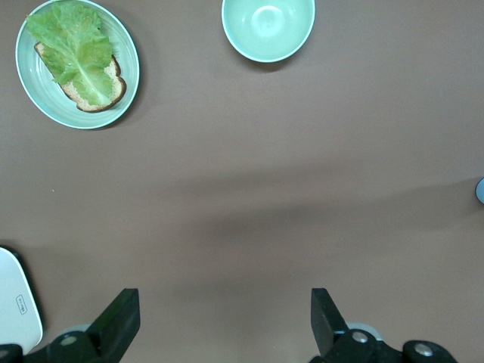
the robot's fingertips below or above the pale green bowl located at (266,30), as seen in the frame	below
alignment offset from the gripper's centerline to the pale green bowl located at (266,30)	right by 4.5 cm, up by 28.1 cm
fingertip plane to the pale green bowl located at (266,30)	32.7 cm
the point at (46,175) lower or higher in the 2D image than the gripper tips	higher
